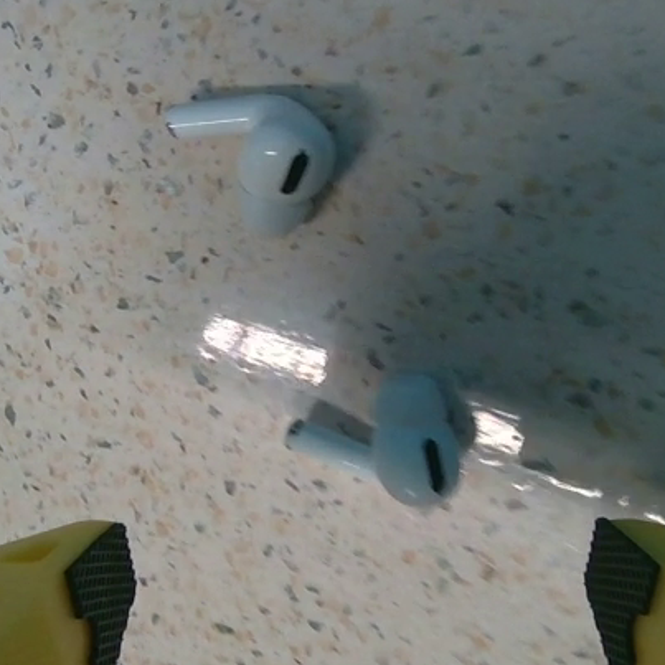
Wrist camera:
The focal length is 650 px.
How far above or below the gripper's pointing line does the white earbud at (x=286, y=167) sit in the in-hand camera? Up 4.8 centimeters.
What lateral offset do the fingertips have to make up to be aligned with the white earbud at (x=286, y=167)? Left 1.1 centimeters.
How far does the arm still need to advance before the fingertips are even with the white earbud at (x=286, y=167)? 3.2 centimeters.
